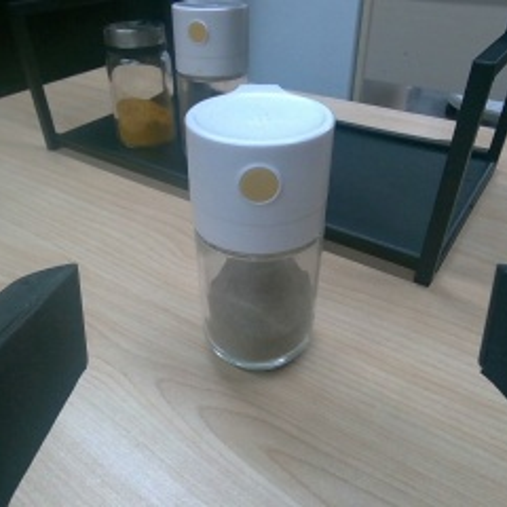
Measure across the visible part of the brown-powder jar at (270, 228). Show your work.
Actual span ≈ 6.1 cm
Opposite edges: (195, 228), (324, 228)
Span in pixels = 324 - 195 = 129 px
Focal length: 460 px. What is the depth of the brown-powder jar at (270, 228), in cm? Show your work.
Distance = focal length * actual span / span in pixels = 460 * 6.1 / 129 = 21.8 cm
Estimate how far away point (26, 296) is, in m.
0.079
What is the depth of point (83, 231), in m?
0.385
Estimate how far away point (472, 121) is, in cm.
23.6
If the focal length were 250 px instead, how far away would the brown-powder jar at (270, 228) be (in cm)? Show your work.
Distance = focal length * actual span / span in pixels = 250 * 6.1 / 129 = 11.8 cm
